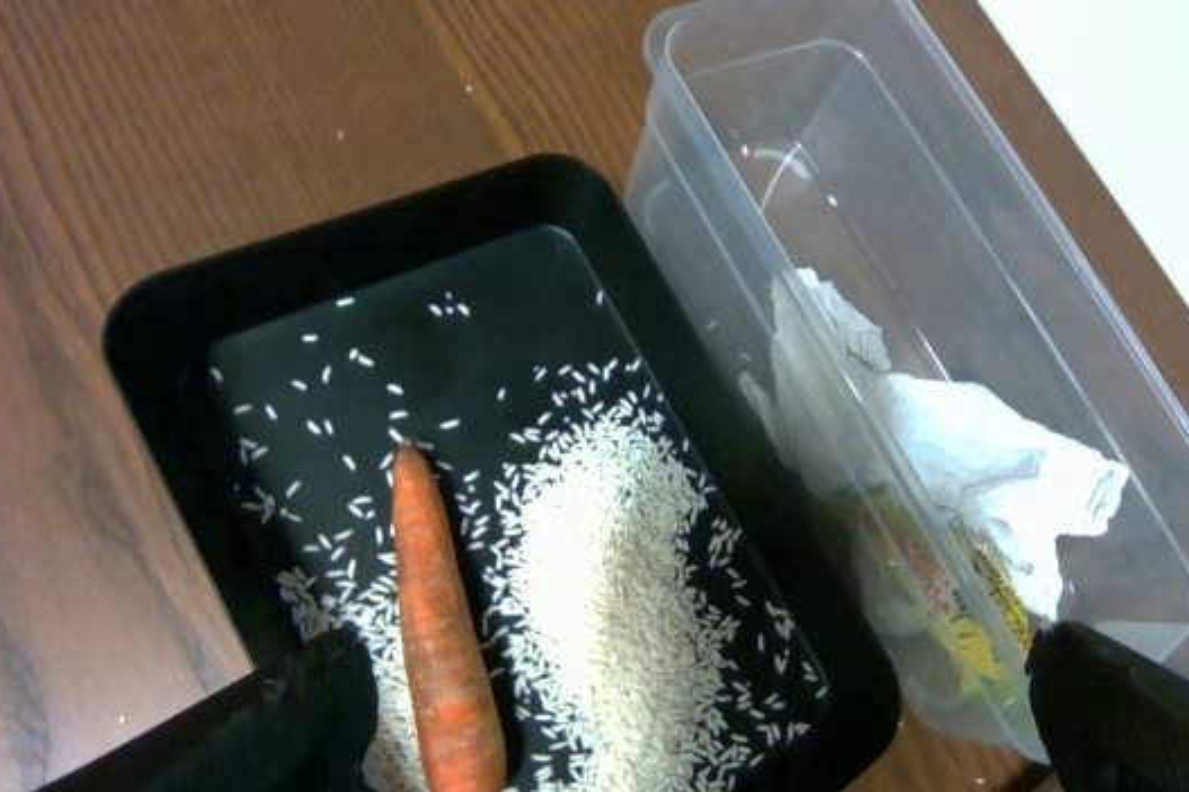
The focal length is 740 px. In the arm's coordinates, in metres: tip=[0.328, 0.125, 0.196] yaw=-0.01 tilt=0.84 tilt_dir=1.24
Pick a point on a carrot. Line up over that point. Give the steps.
Carrot: pixel (459, 729)
Where the gripper would land: (513, 659)
Offset right in the image ≈ -0.019 m
Offset up in the image ≈ -0.022 m
Image right, in the arm's axes = (cos(yaw), sin(yaw)) = (cos(-0.01), sin(-0.01)) = (1.000, -0.010)
Image up, in the arm's axes = (-sin(yaw), cos(yaw)) = (0.010, 1.000)
Move = offset right · image right + offset up · image up = -0.019 · (1.000, -0.010) + (-0.022) · (0.010, 1.000) = (-0.019, -0.022) m
Goal = tip + move = (0.328, 0.125) + (-0.019, -0.022) = (0.309, 0.103) m
Distance to move = √((-0.019)² + (-0.022)²) = 0.029 m
Lined up already (within 0.02 m)? 0.029 ≥ 0.02, so no
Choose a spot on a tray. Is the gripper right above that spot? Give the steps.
Tray: pixel (479, 285)
Where the gripper would land: (513, 659)
Offset right in the image ≈ -0.029 m
Offset up in the image ≈ 0.154 m
Image right, in the arm's axes = (cos(yaw), sin(yaw)) = (cos(-0.01), sin(-0.01)) = (1.000, -0.010)
Image up, in the arm's axes = (-sin(yaw), cos(yaw)) = (0.010, 1.000)
Move = offset right · image right + offset up · image up = -0.029 · (1.000, -0.010) + 0.154 · (0.010, 1.000) = (-0.027, 0.154) m
Goal = tip + move = (0.328, 0.125) + (-0.027, 0.154) = (0.301, 0.279) m
Distance to move = √((-0.027)² + 0.154²) = 0.156 m
Lined up (within 0.02 m)? 0.156 ≥ 0.02, so no
